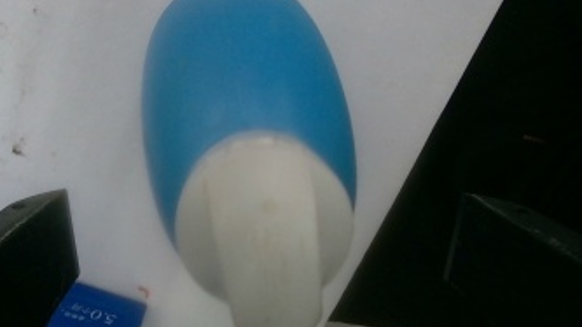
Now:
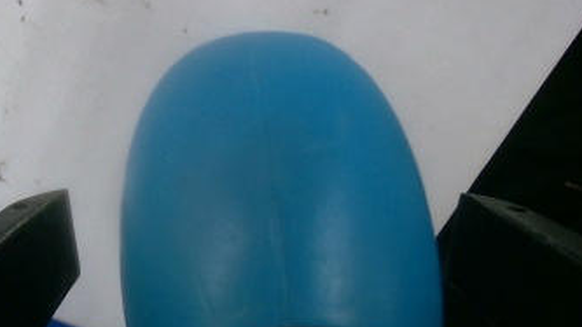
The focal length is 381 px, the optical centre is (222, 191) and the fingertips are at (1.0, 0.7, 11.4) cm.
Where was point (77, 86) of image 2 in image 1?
[84, 66]
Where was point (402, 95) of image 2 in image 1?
[363, 56]
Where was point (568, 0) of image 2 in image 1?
out of view
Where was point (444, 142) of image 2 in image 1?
[402, 96]
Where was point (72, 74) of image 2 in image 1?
[79, 56]
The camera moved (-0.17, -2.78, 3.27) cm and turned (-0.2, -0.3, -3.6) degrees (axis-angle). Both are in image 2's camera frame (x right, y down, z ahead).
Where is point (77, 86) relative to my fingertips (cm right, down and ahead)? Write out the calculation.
Same point in image 1: (84, 66)
Lens distortion: small
Without the rotation = (84, 66) rotated by (0.2, 0.3, 3.6) degrees = (94, 56)
Parallax in y = 56 - 86 = -30 px
Pixels from centre = 56 - 191 = -135 px
Depth = (focal length * move down - pixels from centre * move ahead) / parallax = (381 * (-2.78) - (-135) * 3.27) / (-30) = (-1059.18 - (-441.45)) / (-30) = -617.73 / (-30) = 20.6 cm
Right of the camera = (x - centre x) * depth / focal length = (77 - 222) * 20.6 / 381 = -7.8 cm
Down from the camera = (y - centre y) * depth / focal length = (86 - 191) * 20.6 / 381 = -5.7 cm
From the fingertips = (right, down, depth) - fingertips = (-7.8, -5.7, 20.6) - (1.0, 0.7, 11.4) = (-8.8, -6.4, 9.2) cm
Between the fingers? no
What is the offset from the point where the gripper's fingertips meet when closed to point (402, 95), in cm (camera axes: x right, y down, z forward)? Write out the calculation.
Same point in image 1: (363, 56)
Lens distortion: small
Without the rotation = (363, 56) rotated by (0.2, 0.3, 3.6) degrees = (374, 63)
Parallax in y = 63 - 95 = -32 px
Pixels from centre = 63 - 191 = -128 px
Depth = (focal length * move down - pixels from centre * move ahead) / parallax = (381 * (-2.78) - (-128) * 3.27) / (-32) = (-1059.18 - (-418.56)) / (-32) = -640.62 / (-32) = 20.0 cm
Right of the camera ≈ 9.6 cm
Down from the camera ≈ -5.1 cm
From the fingertips = (right, down, depth) - fingertips = (9.6, -5.1, 20.0) - (1.0, 0.7, 11.4) = (8.6, -5.8, 8.6) cm
Between the fingers? no
